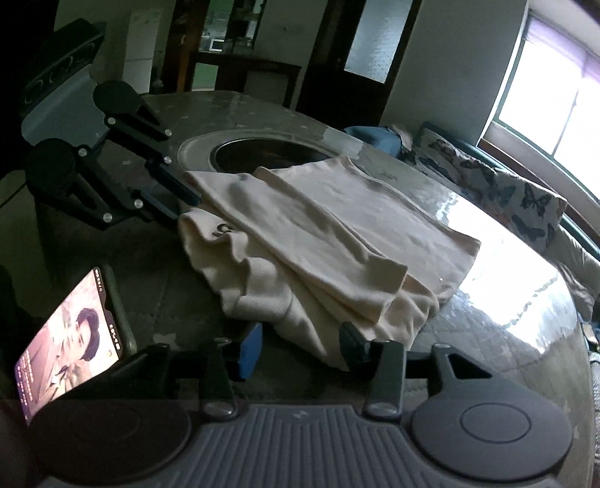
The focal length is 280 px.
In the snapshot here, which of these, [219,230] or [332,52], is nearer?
[219,230]

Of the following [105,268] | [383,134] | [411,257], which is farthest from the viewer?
[383,134]

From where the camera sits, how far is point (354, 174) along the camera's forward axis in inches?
17.90

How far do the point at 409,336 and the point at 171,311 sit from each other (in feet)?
0.549

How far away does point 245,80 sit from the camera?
102.94 inches

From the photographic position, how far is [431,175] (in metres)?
1.538

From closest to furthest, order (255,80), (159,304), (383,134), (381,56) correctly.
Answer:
1. (159,304)
2. (383,134)
3. (381,56)
4. (255,80)

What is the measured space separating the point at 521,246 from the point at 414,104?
1804 millimetres

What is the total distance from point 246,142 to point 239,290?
1.220ft

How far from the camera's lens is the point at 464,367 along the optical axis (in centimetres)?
7.1

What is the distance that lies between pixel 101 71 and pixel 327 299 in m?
4.947

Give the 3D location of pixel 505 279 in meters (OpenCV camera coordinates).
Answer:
(0.311, 0.026, 0.341)

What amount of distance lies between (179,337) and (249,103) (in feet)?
2.554

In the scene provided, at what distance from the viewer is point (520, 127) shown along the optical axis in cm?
176.6

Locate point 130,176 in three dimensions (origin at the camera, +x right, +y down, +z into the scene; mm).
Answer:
(-212, -108, 297)

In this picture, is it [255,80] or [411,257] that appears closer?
[411,257]

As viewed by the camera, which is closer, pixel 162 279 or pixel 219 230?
pixel 162 279

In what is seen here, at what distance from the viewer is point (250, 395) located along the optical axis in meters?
0.149

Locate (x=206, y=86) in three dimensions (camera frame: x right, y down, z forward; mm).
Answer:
(-1268, -2388, 3140)

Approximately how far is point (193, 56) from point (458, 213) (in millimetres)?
2788

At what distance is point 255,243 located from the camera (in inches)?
8.80

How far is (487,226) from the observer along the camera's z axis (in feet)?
1.599

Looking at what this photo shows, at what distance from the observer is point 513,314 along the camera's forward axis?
279 millimetres
